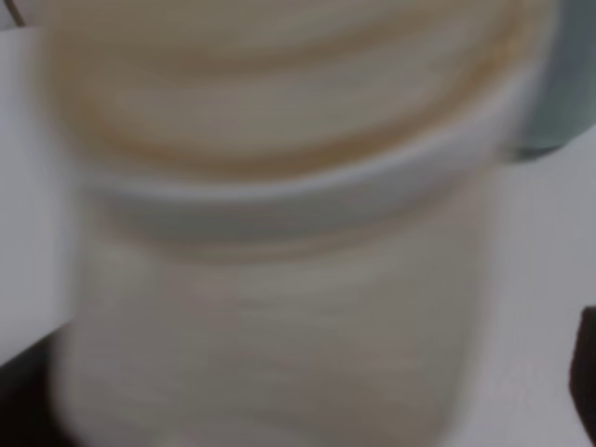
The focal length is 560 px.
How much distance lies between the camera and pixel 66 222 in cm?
16.5

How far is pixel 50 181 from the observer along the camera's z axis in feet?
0.572

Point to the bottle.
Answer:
(279,280)

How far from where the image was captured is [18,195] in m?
0.167

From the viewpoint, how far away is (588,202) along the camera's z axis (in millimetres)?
175
